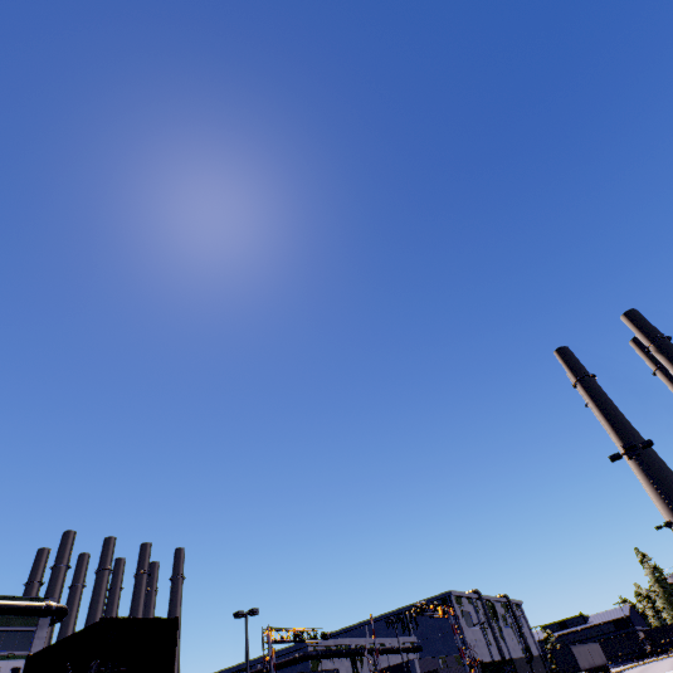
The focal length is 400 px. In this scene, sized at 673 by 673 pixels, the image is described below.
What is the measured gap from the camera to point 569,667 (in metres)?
50.6

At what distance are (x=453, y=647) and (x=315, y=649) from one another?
29.6m

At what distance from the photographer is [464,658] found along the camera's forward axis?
4149 cm

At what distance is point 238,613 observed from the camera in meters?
34.1

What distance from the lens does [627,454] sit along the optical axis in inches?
950

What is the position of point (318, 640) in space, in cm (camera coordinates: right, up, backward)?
(-176, -3059, -4048)

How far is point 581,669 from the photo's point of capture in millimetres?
49955

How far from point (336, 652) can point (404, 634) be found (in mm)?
26168

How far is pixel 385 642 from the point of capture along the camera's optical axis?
6787 cm

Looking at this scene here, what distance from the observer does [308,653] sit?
179 feet

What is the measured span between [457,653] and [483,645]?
827 cm

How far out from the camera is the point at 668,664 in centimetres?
4650

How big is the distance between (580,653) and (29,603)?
211ft

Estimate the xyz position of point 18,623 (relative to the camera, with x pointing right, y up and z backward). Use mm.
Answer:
(-28421, -25555, -35870)

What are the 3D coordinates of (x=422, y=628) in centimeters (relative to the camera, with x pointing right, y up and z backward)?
(1612, -5472, -7556)

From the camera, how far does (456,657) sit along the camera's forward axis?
68814 mm
